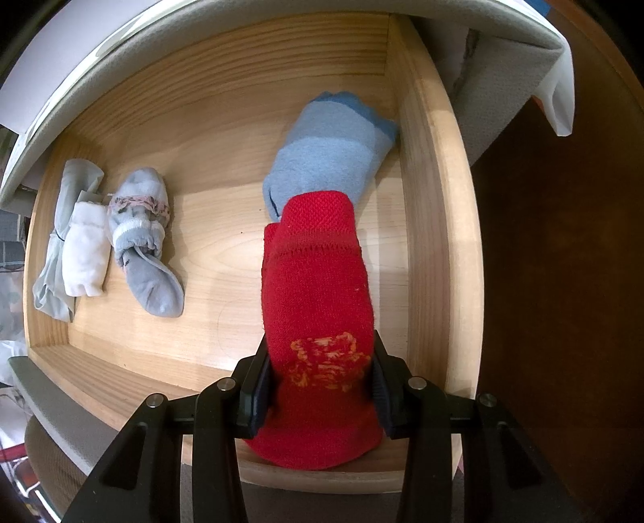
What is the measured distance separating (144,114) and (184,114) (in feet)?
0.219

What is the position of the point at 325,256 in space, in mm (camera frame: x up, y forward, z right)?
(6, 91, 2)

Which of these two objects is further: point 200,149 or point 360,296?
point 200,149

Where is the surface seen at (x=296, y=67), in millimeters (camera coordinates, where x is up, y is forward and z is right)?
(165, 148, -19)

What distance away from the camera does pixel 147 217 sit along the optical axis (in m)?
0.125

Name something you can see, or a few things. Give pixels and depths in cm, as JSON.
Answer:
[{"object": "red sock", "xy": [318, 306], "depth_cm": 8.6}]

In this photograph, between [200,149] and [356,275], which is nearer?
[356,275]

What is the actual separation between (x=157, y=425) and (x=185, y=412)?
0.040 feet

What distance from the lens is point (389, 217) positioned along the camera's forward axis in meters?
0.135

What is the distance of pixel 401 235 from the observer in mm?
133

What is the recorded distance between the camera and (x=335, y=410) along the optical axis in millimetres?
84

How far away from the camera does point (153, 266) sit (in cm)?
13.1

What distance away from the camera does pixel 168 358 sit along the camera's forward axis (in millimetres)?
145

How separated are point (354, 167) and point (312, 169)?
0.073 feet

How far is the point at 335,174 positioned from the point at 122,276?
7.09 inches

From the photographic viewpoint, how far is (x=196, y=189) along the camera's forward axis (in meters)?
0.152

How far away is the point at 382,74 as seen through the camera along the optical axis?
0.141 metres
